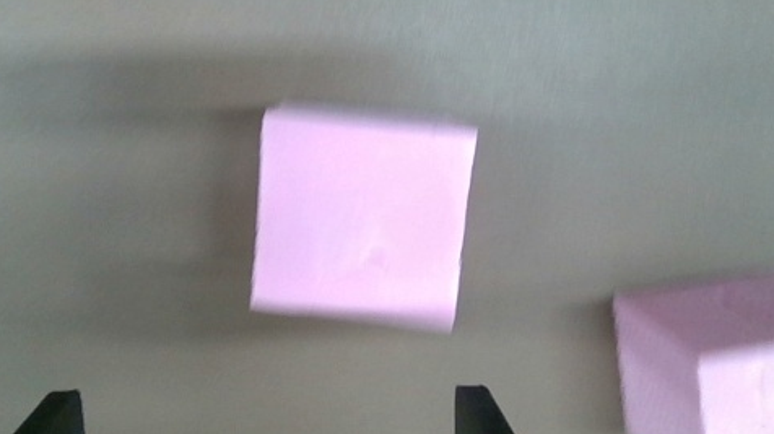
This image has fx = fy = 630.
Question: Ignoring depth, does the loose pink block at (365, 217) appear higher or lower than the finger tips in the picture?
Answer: Higher

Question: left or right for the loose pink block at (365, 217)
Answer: Right

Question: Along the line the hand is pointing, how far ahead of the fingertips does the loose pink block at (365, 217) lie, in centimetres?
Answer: 3 cm

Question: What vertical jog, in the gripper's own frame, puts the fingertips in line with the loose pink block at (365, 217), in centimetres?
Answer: Up 4 cm

